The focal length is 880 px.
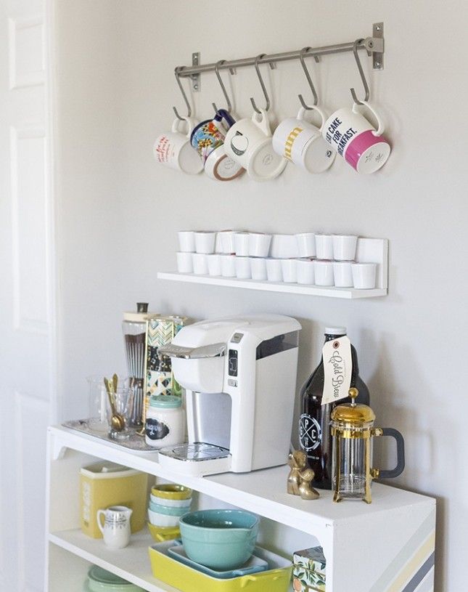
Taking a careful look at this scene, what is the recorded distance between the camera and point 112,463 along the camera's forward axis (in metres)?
2.48

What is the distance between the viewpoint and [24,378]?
9.77 ft

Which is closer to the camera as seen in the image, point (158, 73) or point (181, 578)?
point (181, 578)

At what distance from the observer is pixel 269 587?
6.37 feet

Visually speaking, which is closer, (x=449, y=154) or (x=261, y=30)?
(x=449, y=154)

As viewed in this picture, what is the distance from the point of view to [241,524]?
2129 millimetres

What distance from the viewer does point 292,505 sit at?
5.47 ft

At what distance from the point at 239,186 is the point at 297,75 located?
0.32 metres

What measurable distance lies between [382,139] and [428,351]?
43 centimetres

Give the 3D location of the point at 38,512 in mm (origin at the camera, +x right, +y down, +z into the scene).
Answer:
(-660, 728, 2967)

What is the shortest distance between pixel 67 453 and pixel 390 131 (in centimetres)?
123

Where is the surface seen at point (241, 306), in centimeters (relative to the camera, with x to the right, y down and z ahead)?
(2, 3, 220)

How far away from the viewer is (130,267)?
99.9 inches

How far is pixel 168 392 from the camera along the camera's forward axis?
2.22 m

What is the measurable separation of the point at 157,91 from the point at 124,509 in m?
1.13

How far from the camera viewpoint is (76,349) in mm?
2738

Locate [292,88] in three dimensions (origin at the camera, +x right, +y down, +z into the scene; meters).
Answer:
(0.13, -0.47, 2.00)

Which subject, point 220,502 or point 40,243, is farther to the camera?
point 40,243

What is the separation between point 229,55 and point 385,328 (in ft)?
2.63

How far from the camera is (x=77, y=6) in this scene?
2.63m

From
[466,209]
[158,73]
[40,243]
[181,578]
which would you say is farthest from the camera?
[40,243]

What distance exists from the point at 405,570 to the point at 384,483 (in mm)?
212

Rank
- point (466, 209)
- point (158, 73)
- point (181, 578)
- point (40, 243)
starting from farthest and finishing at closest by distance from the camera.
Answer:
point (40, 243)
point (158, 73)
point (181, 578)
point (466, 209)
